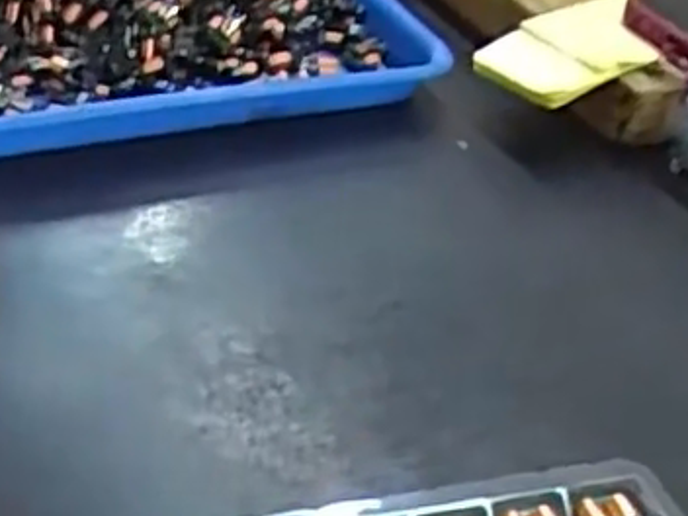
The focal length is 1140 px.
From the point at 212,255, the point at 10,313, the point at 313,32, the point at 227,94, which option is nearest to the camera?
the point at 10,313

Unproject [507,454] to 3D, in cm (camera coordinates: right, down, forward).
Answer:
(6.0, 7.3, 42.6)

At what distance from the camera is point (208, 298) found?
1.560 feet

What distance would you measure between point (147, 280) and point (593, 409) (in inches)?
7.48

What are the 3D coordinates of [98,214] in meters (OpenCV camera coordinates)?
(-0.113, -0.020, 0.522)

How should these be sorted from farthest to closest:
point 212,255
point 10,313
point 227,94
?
point 227,94
point 212,255
point 10,313

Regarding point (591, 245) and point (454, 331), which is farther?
point (591, 245)

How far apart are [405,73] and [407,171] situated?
0.06 m

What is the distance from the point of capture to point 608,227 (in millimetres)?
550

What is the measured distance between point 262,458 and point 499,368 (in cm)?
11.1

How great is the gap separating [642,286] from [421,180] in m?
0.12

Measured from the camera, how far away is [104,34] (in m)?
0.60

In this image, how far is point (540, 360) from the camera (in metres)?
0.47

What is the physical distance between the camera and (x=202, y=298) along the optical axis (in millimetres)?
474

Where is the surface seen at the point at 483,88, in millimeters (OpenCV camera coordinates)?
(77, -93, 629)

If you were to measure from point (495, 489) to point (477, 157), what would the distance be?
0.25 meters

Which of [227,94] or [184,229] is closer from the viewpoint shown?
[184,229]

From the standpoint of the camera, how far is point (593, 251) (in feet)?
1.75

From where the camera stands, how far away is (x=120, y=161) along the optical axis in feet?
1.82

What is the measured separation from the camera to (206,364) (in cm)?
43.9

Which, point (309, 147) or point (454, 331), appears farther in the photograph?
point (309, 147)

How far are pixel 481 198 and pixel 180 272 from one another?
164mm

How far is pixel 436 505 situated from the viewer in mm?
376
